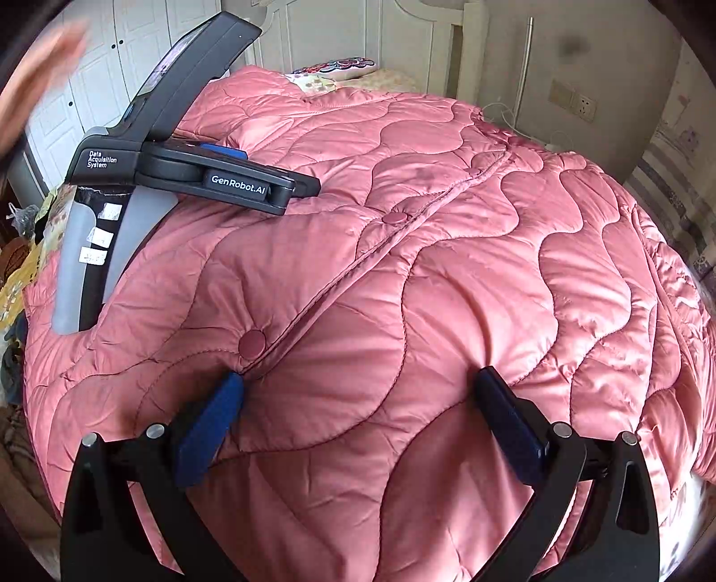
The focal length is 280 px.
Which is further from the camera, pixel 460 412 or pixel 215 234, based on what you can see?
pixel 215 234

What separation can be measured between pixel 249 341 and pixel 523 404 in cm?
10.6

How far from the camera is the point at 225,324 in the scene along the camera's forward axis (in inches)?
4.27

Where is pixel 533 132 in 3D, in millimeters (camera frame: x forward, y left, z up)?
(782, -668, 636)

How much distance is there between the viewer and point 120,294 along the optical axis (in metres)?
0.11

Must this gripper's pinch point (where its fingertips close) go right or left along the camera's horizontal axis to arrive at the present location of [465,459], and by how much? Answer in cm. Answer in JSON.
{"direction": "right", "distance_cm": 3.6}

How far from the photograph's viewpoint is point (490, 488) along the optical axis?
0.236 feet

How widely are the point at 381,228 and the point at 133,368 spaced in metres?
0.14

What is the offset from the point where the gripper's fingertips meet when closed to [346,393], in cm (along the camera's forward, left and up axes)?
(-3.5, 0.6, 0.3)

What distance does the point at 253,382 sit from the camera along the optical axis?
10.1 centimetres

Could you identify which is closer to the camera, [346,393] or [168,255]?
[346,393]

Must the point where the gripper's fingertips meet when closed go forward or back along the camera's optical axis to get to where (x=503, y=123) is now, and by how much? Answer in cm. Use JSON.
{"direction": "forward", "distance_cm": 65.8}

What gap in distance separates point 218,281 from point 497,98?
1.20m

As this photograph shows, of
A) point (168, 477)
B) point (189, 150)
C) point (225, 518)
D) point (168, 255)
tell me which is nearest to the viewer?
point (168, 477)

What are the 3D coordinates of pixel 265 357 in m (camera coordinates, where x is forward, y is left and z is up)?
(0.104, 0.037, -0.023)

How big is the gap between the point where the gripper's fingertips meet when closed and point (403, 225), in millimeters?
74

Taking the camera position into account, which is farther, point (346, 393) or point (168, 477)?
point (346, 393)

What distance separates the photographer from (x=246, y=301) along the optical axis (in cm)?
11.3

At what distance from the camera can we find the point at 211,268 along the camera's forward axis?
120 millimetres

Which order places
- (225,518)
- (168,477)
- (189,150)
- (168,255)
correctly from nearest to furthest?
(168,477) < (225,518) < (189,150) < (168,255)

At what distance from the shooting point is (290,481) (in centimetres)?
7.8

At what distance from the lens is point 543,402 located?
0.09 meters

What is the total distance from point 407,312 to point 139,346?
0.12m

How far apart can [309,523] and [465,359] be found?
3.27 inches

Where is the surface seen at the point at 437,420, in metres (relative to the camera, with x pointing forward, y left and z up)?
(0.091, -0.028, -0.044)

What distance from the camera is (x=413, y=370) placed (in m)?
0.10

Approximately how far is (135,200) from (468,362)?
0.19 metres
